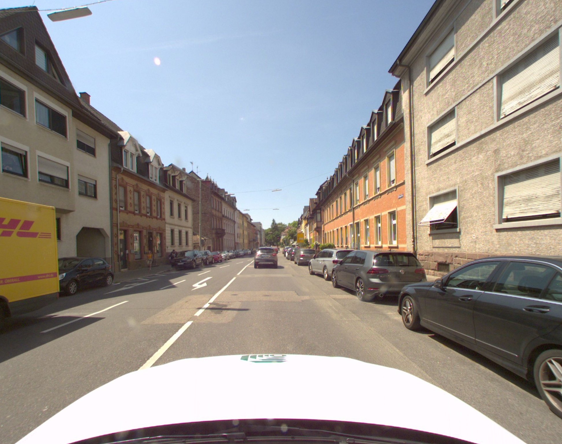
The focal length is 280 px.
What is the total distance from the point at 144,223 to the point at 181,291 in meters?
16.7

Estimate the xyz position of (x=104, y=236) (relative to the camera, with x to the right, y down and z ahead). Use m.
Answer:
(-12.47, 1.04, 18.85)

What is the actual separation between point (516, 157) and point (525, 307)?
7.27m

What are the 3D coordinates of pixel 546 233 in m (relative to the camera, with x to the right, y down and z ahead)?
(6.56, 0.34, 7.57)

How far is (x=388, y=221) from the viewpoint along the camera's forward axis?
1720 cm

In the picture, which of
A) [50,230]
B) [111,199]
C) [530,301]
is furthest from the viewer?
[111,199]

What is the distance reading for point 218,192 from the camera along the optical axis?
56172mm

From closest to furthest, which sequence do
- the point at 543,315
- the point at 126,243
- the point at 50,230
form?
the point at 543,315, the point at 50,230, the point at 126,243

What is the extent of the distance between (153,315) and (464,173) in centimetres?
1098

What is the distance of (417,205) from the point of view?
13.8 meters

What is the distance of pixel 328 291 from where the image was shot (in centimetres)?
945

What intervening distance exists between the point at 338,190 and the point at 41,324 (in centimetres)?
2967

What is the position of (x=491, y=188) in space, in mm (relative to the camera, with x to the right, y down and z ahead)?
(6430, -961, 9363)

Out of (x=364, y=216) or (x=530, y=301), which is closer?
(x=530, y=301)

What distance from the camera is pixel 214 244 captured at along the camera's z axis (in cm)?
4953

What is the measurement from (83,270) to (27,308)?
598cm

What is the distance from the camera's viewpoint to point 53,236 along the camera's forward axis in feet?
21.0

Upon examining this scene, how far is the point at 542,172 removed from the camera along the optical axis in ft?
26.0

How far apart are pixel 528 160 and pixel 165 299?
10.7 metres

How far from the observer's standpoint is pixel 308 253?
2318 centimetres

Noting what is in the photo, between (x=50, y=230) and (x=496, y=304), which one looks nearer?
(x=496, y=304)

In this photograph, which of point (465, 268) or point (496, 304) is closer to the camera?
point (496, 304)

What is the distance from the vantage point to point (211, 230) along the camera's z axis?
47.7 m
